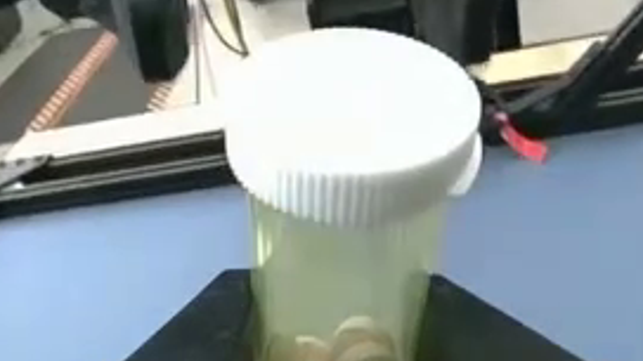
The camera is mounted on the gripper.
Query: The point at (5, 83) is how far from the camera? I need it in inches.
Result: 138.4 inches.
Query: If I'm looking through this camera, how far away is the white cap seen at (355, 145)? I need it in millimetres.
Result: 73 millimetres.
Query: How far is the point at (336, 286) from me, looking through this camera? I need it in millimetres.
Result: 83 millimetres.
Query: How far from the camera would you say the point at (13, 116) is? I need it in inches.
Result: 122.8 inches.
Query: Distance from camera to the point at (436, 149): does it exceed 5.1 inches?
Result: No.
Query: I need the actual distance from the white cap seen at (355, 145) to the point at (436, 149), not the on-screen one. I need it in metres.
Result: 0.008 metres.
